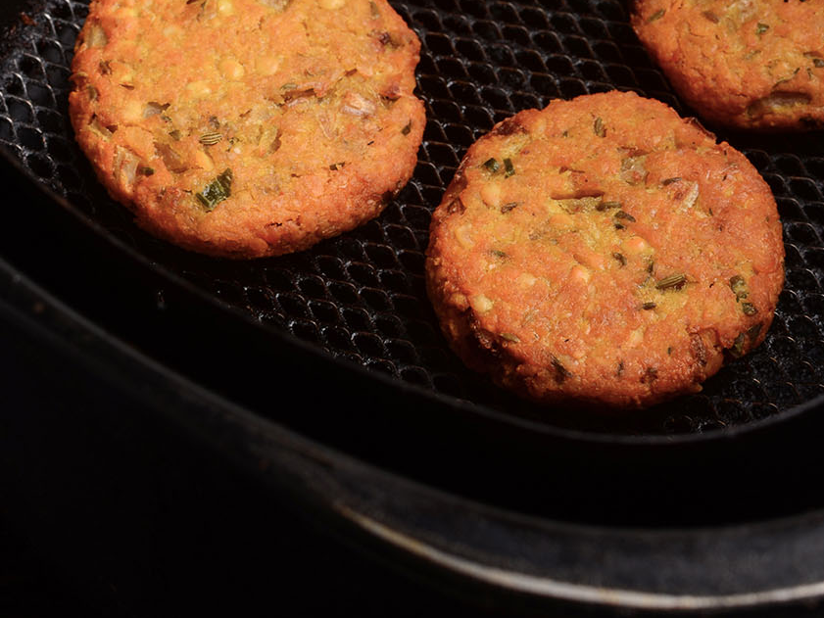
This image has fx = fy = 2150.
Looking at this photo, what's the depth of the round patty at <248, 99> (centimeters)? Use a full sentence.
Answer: In camera coordinates, the round patty at <248, 99> has a depth of 38.8 cm.
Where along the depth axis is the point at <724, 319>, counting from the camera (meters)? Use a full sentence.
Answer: The distance between the lens and the point at <724, 319> is 0.367 m.
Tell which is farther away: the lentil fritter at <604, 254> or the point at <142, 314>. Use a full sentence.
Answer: Measured from the camera, the farther of the lentil fritter at <604, 254> and the point at <142, 314> is the lentil fritter at <604, 254>.
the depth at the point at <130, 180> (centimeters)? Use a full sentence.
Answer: The point at <130, 180> appears at a camera distance of 37.8 cm.
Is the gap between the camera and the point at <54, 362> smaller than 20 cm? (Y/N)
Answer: N
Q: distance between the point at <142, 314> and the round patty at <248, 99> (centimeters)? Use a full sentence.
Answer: distance from the point at <142, 314> to the round patty at <248, 99> is roughly 9.1 cm
